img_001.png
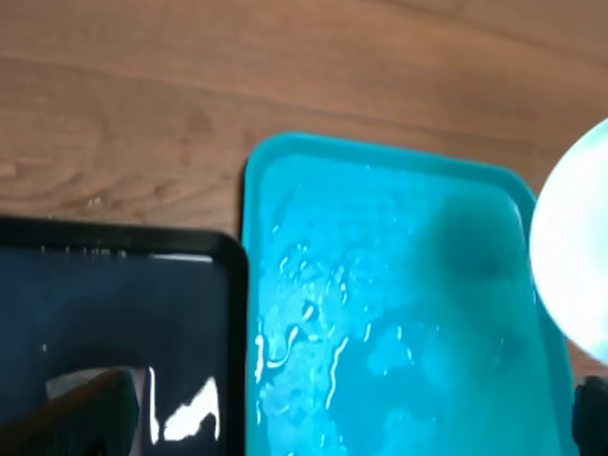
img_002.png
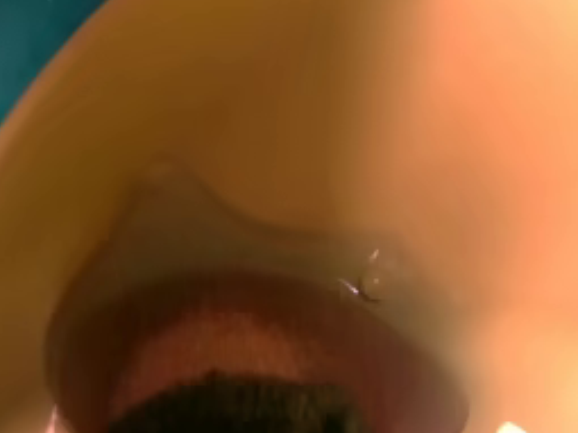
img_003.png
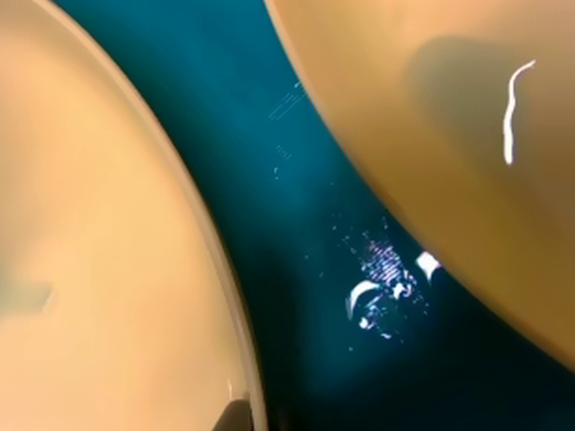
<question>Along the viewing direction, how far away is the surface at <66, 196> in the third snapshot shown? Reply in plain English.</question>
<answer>Looking through the camera, the surface at <66, 196> in the third snapshot shown is about 112 mm away.</answer>
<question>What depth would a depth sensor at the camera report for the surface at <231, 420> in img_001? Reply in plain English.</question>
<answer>The depth of the surface at <231, 420> in img_001 is 301 mm.</answer>
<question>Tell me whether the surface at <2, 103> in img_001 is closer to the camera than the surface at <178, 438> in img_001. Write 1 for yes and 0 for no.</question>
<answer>0</answer>
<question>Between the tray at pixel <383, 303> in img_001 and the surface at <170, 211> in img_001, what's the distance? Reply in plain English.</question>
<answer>Taking depth into account, the tray at pixel <383, 303> in img_001 and the surface at <170, 211> in img_001 are 182 mm apart.</answer>
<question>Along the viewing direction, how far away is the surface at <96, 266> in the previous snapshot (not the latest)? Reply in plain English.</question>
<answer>The surface at <96, 266> in the previous snapshot (not the latest) lies at roughly 86 mm from the camera.</answer>
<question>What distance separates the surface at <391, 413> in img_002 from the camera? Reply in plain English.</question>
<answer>Measured from the camera, the surface at <391, 413> in img_002 is 92 mm away.</answer>
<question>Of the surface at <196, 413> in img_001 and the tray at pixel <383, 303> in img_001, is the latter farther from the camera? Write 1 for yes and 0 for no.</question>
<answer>1</answer>
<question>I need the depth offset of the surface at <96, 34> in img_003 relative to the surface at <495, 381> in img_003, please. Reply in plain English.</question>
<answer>With the surface at <495, 381> in img_003 set to zero depth, the surface at <96, 34> in img_003 sits at 21 mm.</answer>
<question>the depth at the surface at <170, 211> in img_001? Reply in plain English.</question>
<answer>The distance from the camera to the surface at <170, 211> in img_001 is 352 mm.</answer>
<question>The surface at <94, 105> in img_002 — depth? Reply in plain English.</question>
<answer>The estimated depth of the surface at <94, 105> in img_002 from the camera is 79 mm.</answer>
